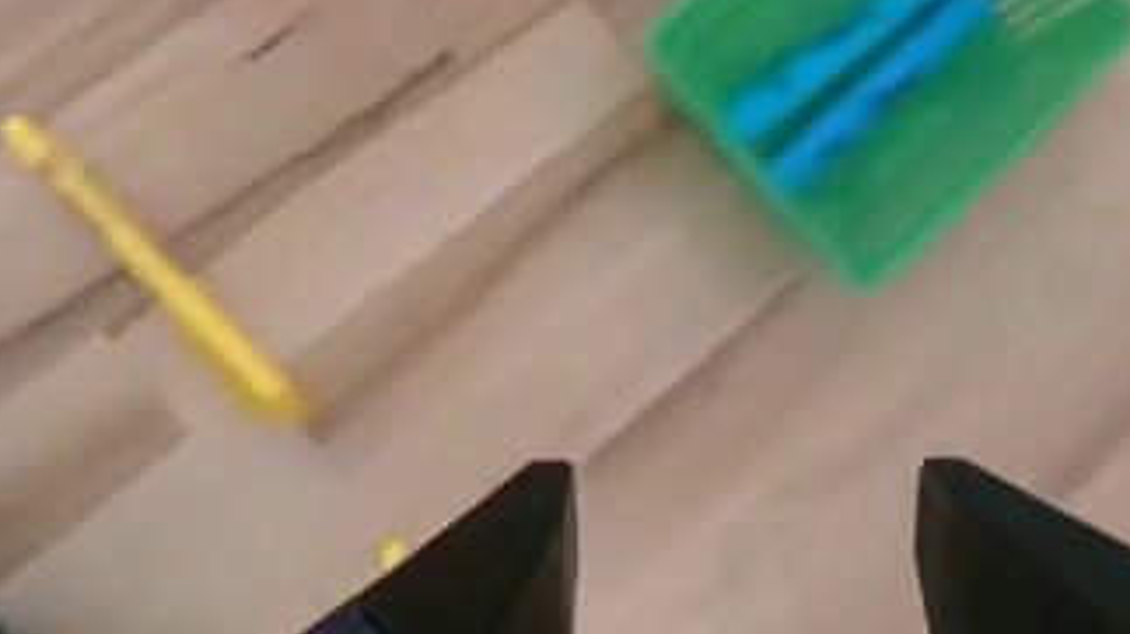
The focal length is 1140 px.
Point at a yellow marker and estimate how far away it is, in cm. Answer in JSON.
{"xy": [260, 380], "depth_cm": 38.6}
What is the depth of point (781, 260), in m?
0.44
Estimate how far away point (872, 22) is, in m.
0.43
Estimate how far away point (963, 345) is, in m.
0.45
